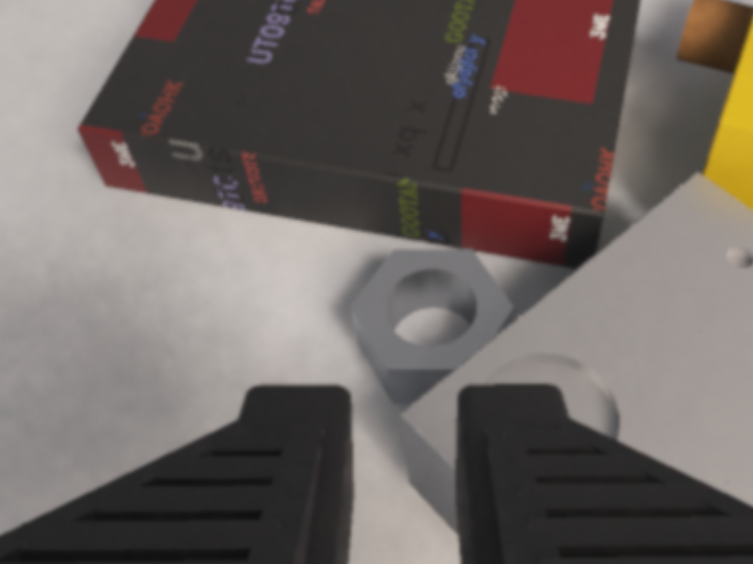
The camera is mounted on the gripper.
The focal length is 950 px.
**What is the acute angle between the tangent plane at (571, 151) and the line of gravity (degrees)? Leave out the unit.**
90

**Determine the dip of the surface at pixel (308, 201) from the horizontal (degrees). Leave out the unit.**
90

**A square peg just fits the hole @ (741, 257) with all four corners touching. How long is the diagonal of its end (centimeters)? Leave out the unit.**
0.6

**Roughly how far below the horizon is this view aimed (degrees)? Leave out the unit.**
56

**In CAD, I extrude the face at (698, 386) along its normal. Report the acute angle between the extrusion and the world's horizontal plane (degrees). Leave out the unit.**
90

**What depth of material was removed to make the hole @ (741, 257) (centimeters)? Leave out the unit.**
0.3

